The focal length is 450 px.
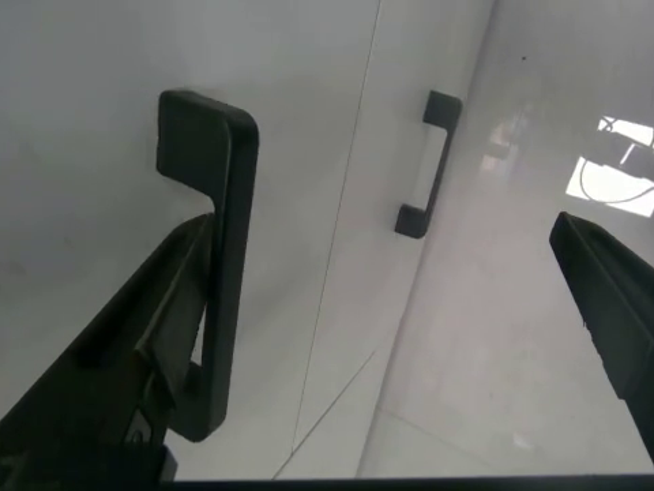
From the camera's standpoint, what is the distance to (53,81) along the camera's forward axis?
0.102 meters

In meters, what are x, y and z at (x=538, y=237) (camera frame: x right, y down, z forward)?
(0.239, -0.009, 0.500)

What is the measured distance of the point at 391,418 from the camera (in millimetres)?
688

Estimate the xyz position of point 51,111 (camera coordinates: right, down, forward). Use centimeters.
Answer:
(-6.0, -2.9, 10.4)

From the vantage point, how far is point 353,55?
216 mm

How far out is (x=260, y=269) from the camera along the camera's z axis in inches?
8.31

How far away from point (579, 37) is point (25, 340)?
1.663 feet

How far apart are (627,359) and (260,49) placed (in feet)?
0.459

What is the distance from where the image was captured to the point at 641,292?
0.090 meters

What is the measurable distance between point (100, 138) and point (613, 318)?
0.417 feet

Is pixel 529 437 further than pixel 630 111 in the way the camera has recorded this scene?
Yes

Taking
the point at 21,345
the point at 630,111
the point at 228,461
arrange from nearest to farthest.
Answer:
1. the point at 21,345
2. the point at 228,461
3. the point at 630,111

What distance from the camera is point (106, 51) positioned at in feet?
0.360

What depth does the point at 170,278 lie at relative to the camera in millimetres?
98

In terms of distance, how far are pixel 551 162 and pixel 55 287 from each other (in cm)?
48.2

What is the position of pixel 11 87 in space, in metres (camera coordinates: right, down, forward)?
(-0.063, -0.032, 0.096)

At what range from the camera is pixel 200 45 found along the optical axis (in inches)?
5.24

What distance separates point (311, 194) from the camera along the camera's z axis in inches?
9.00

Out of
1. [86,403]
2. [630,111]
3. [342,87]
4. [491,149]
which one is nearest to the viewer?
[86,403]

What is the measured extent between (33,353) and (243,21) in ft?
0.368

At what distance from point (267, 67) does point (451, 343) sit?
0.508m

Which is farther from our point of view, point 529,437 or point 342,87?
point 529,437

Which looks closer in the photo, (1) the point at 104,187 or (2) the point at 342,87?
(1) the point at 104,187
